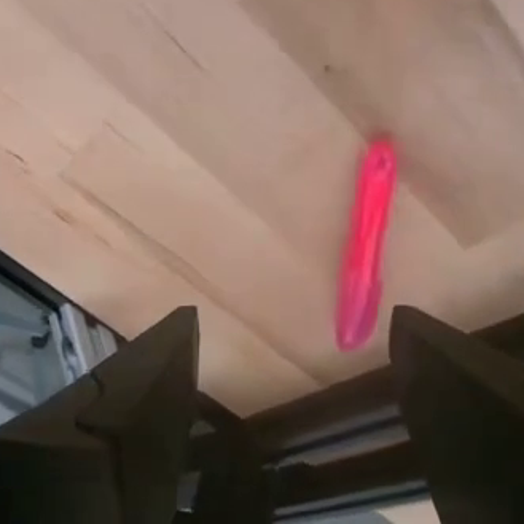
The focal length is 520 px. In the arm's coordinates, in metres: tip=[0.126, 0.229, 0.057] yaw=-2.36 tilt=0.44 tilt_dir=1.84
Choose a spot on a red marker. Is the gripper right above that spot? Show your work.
Red marker: pixel (375, 187)
Going straight down, the gripper lands at: (333, 159)
Error right in the image ≈ 0.013 m
Error up in the image ≈ -0.005 m
Image right, in the arm's axes = (cos(yaw), sin(yaw)) = (cos(-2.36), sin(-2.36)) = (-0.710, -0.704)
Image up, in the arm's axes = (-sin(yaw), cos(yaw)) = (0.704, -0.710)
Move = error right · image right + error up · image up = 0.013 · (-0.710, -0.704) + (-0.005) · (0.704, -0.710) = (-0.013, -0.006) m
Goal = tip + move = (0.126, 0.229) + (-0.013, -0.006) = (0.113, 0.223) m
Distance to move = √((-0.013)² + (-0.006)²) = 0.014 m
Lined up (within 0.02 m)? 0.014 < 0.02, so yes
